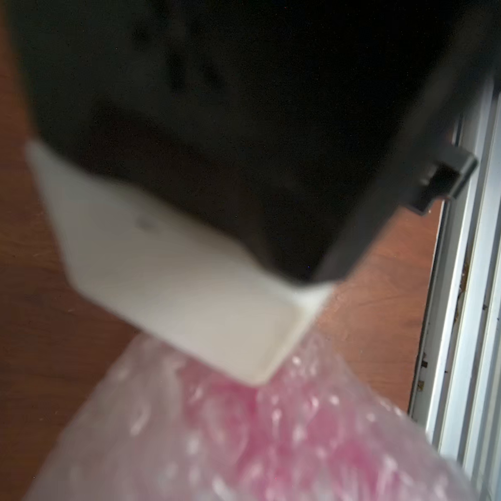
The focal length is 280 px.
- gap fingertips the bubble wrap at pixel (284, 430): 1.2 inches
